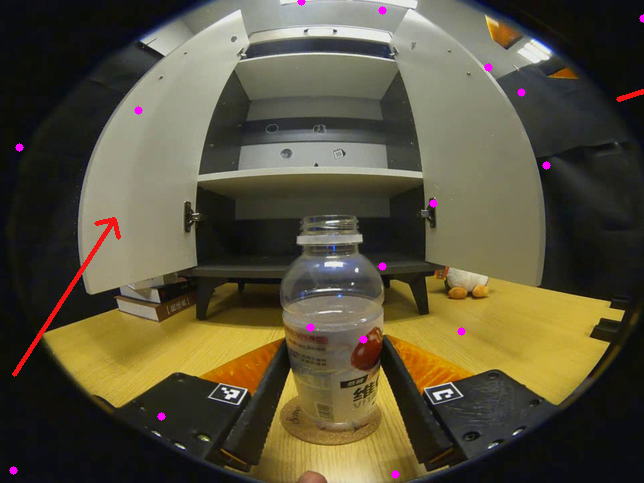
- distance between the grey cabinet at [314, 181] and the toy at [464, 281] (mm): 442
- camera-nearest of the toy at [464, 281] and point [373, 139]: toy at [464, 281]
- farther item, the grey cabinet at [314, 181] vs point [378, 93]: point [378, 93]
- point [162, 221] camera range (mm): 252
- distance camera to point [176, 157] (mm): 266
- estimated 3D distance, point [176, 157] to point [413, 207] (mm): 468
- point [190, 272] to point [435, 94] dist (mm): 576
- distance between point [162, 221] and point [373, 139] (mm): 633
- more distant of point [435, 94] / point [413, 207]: point [413, 207]
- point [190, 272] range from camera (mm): 334
